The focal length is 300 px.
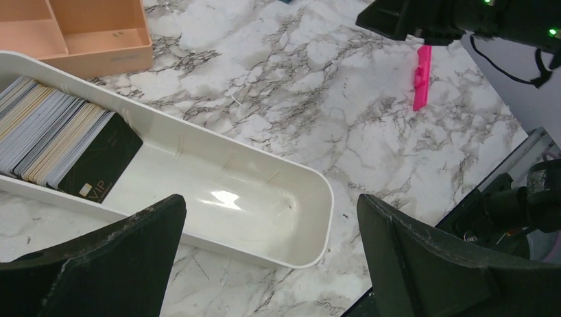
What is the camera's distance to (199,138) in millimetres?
300

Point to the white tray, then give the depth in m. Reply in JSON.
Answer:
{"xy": [316, 201], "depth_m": 0.336}

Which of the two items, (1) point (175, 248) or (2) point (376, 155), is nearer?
(1) point (175, 248)

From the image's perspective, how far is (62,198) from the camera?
0.761ft

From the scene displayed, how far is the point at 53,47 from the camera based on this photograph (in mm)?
318

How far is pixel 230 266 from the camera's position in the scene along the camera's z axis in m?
0.325

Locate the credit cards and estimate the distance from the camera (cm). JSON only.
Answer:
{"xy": [49, 135], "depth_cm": 26.1}

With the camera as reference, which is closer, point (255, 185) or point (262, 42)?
point (255, 185)

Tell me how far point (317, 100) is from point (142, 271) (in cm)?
38.6

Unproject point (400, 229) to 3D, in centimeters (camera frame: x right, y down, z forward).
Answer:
(4.0, 2.3, 9.7)

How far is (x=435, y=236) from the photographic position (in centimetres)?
8.9

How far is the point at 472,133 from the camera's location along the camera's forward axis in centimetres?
56.2

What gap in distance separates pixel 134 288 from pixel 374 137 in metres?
0.427

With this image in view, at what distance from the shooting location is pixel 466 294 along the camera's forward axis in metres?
0.062

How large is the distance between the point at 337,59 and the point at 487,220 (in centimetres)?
36.7

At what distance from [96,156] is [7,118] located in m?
0.072

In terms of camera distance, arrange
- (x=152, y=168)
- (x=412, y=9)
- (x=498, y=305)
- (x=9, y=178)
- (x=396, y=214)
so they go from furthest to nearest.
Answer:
1. (x=152, y=168)
2. (x=412, y=9)
3. (x=9, y=178)
4. (x=396, y=214)
5. (x=498, y=305)

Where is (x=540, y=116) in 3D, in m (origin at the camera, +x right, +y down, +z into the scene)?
(0.577, -0.093, 0.642)

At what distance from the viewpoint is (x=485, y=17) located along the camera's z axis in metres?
0.263
